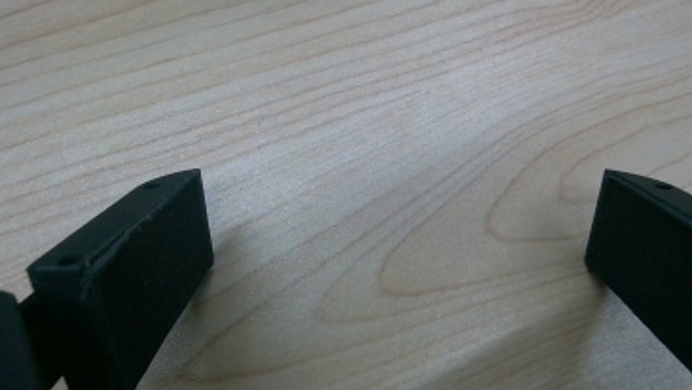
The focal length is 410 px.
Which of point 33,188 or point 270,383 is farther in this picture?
point 33,188

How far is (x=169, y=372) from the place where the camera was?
0.090 meters

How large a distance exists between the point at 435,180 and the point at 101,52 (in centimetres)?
10.8

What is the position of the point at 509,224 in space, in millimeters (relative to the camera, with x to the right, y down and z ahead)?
(41, 7, 101)

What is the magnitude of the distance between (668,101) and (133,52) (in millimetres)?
161

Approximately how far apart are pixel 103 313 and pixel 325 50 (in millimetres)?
95

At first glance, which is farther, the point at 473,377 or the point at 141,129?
the point at 141,129

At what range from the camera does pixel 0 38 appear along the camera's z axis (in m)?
0.130

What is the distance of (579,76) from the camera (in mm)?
120

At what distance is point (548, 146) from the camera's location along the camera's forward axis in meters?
0.110

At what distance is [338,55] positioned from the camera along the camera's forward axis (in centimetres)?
12.5

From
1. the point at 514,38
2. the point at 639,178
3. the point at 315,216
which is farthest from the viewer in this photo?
the point at 514,38

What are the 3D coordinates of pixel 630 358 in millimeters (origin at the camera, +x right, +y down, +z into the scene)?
(63, 36, 87)

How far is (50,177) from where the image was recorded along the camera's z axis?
11.1 centimetres

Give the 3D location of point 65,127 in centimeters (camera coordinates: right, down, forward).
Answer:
(-7.7, -1.9, 11.7)

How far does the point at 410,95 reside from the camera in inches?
4.65

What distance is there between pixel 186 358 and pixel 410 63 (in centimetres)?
9.8

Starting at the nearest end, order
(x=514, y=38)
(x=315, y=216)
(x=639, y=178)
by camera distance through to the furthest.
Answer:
(x=639, y=178) < (x=315, y=216) < (x=514, y=38)

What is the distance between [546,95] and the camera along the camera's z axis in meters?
0.117

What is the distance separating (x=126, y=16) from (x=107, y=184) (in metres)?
0.061

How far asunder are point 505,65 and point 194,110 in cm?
9.3

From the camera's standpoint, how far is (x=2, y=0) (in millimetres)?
137

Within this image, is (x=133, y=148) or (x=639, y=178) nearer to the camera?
(x=639, y=178)
